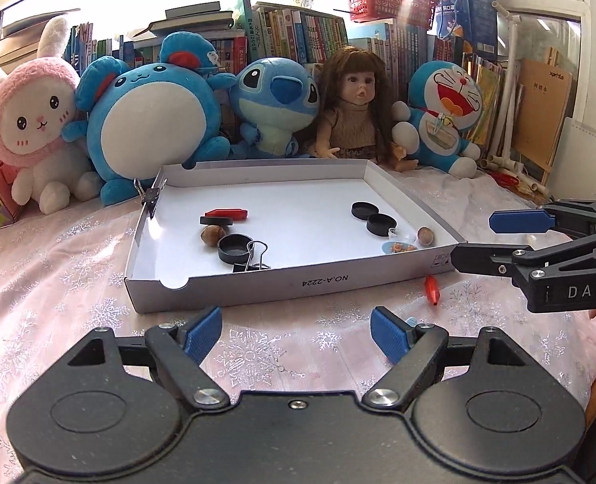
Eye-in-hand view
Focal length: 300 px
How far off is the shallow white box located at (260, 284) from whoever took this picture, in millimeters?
Roughly 207 mm

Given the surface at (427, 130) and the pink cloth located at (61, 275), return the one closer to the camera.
The pink cloth located at (61, 275)

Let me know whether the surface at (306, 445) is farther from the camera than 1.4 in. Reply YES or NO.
YES

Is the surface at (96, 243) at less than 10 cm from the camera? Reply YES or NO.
NO

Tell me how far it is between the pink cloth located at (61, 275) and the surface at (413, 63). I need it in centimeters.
Roughly 75.2 cm

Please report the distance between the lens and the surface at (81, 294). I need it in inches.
Roughly 7.9 in

